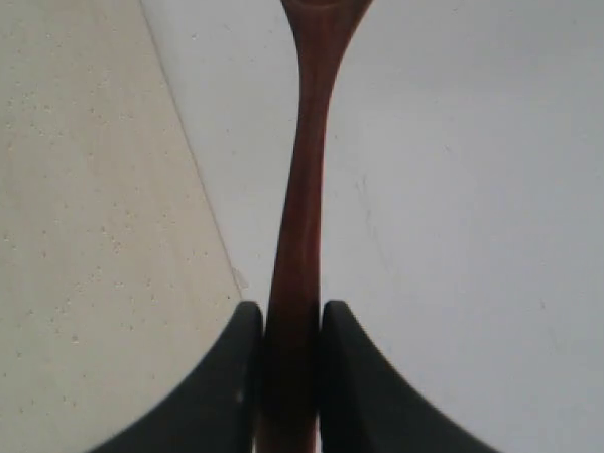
**i need the depth for the wooden spoon located at [308, 135]
(1) 8 inches
(2) 4 inches**
2

**Please give distance of the spot at [531, 105] from the spot at [395, 431].
(1) 11 inches
(2) 5 inches**
1

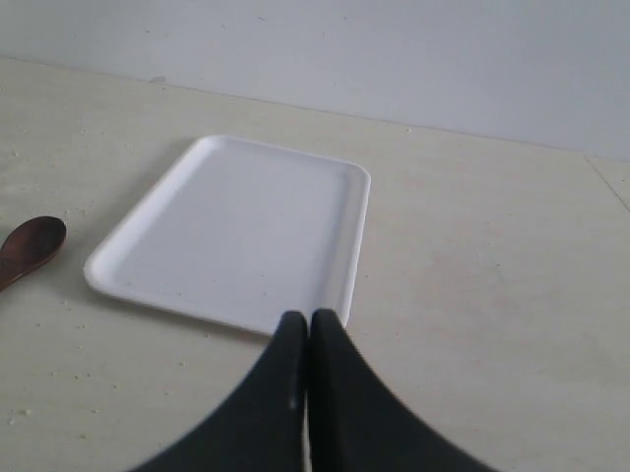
**i need the depth for the tray located at [237, 230]
(1) 69 inches
(2) 34 inches
(3) 8 inches
(4) 17 inches**
4

**Please give distance of the tray located at [237, 230] from the spot at [183, 33].
(1) 26 inches
(2) 6 inches
(3) 13 inches**
3

